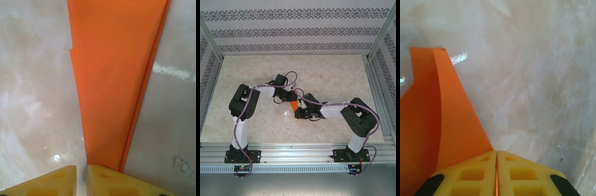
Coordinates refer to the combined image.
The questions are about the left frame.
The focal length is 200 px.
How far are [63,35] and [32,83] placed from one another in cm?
3.3

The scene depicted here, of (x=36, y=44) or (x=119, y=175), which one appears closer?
(x=119, y=175)

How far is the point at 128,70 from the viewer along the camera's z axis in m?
0.077

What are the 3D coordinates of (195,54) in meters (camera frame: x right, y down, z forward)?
(0.031, -0.014, 0.065)

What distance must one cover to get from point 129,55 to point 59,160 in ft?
0.214

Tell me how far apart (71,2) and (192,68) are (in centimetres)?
5.8

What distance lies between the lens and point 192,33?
0.065 m

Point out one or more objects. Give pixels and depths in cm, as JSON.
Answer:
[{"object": "paper", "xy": [117, 68], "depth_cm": 7.9}]

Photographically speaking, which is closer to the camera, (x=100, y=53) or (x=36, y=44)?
(x=100, y=53)

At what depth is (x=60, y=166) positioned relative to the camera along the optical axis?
0.338 ft

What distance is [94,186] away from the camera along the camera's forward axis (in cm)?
7.0

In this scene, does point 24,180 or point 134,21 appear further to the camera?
point 24,180

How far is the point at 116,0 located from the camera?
76 mm

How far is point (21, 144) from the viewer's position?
11.9 cm

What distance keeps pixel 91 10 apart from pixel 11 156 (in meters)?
0.105

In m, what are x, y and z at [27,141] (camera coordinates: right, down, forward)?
(-0.043, 0.027, 0.116)

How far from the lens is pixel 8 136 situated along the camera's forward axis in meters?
0.125

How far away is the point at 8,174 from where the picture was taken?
13.1 cm
